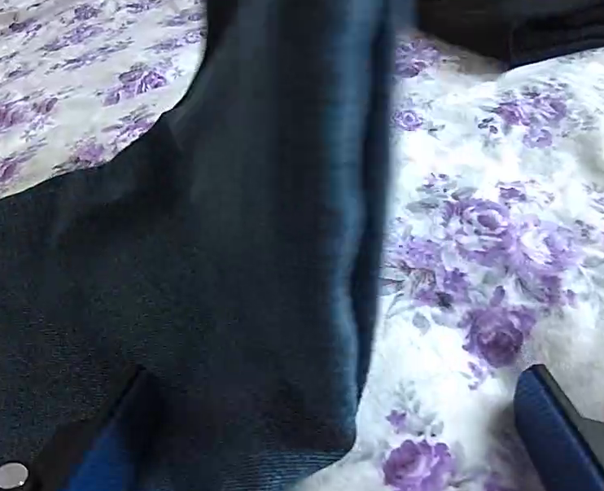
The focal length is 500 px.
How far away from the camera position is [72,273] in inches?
5.18

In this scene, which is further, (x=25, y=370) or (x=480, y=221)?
(x=480, y=221)

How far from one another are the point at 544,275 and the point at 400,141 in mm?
83

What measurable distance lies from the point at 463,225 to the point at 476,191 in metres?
0.018

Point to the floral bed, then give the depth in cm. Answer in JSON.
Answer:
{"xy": [588, 229], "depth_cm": 13.9}

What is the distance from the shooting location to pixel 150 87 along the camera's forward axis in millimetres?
261

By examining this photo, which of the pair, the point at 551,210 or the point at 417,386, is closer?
the point at 417,386

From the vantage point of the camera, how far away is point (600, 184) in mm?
155

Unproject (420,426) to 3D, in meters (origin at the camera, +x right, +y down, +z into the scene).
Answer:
(0.025, 0.040, 0.102)

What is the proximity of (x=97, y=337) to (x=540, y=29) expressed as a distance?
26.5 centimetres

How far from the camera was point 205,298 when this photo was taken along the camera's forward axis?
118 millimetres

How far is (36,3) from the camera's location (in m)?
0.547

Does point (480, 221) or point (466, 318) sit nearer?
point (466, 318)

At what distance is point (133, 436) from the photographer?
0.303 feet

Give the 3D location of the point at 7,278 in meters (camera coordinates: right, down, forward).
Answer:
(-0.088, 0.010, 0.132)

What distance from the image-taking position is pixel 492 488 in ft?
0.293

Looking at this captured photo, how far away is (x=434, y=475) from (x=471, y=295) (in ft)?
0.171

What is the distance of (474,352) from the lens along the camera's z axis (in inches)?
4.55
